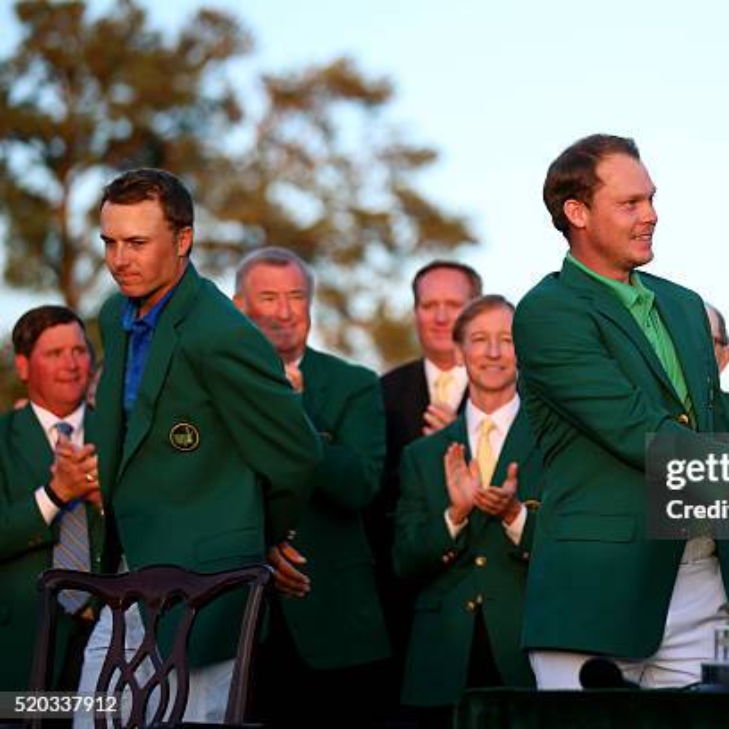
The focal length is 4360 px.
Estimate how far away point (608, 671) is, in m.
7.875
